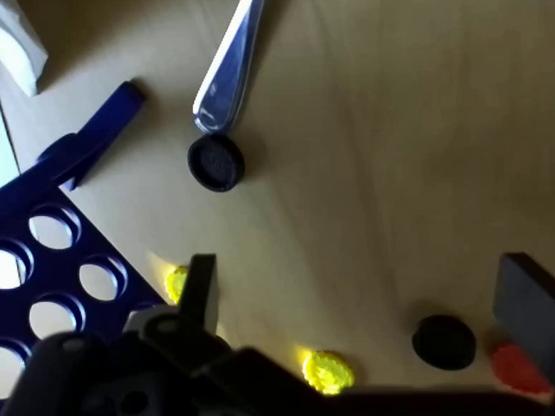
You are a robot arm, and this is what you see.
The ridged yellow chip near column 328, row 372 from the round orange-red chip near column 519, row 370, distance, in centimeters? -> 11.0 centimeters
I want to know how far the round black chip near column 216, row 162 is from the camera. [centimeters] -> 27.3 centimeters
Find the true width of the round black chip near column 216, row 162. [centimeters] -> 3.1 centimeters
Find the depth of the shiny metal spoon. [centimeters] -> 23.8 centimeters
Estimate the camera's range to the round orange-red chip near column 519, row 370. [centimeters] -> 25.5 centimeters
